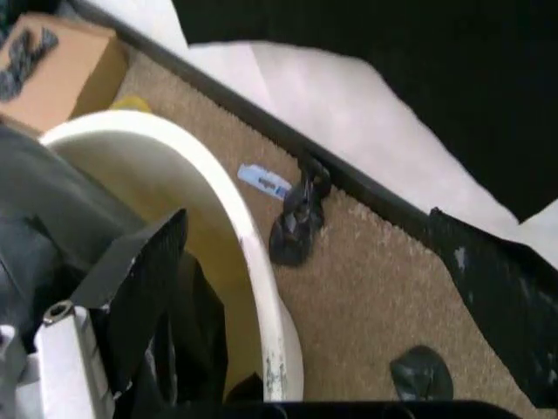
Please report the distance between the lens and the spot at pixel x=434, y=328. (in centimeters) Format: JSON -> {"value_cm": 34.7}
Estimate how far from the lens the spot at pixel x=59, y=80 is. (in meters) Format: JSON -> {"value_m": 0.559}
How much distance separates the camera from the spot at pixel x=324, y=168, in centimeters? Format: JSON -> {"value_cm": 39.7}
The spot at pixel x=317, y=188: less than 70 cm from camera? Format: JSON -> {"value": true}
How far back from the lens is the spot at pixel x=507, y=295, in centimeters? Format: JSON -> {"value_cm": 8.2}
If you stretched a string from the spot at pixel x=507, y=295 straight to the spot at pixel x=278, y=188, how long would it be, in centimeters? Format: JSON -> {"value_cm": 37.2}
